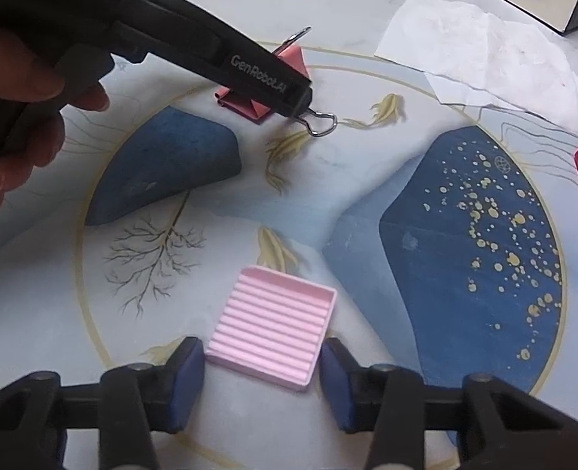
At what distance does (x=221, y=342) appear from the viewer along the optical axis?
0.525ft

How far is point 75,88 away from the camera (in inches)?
5.81

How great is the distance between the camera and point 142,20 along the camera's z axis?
11.9 centimetres

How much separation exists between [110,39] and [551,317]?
21.7cm

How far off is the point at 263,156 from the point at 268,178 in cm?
1.5

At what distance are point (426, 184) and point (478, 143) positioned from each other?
0.188 ft

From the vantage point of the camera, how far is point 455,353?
0.571 ft

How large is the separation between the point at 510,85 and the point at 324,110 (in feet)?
0.50

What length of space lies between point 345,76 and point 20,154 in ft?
0.68

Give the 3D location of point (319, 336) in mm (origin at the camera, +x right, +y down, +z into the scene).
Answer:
(12, 38, 163)

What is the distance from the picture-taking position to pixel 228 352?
0.16 m

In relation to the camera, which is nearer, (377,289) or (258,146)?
(377,289)

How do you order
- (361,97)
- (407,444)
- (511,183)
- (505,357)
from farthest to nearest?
(361,97) → (511,183) → (505,357) → (407,444)

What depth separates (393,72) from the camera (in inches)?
11.29

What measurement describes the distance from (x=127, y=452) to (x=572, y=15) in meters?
0.50

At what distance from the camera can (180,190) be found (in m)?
0.22

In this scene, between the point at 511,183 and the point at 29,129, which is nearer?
the point at 29,129

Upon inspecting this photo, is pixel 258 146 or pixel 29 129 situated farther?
pixel 258 146

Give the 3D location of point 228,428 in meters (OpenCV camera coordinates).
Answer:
(-0.022, 0.071, 0.152)

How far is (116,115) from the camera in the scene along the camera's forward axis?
248 mm

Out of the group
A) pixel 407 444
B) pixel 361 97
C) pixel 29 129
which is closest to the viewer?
pixel 407 444

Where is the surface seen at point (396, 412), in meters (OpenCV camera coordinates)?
(0.021, 0.033, 0.078)

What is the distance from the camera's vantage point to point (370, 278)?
0.19m
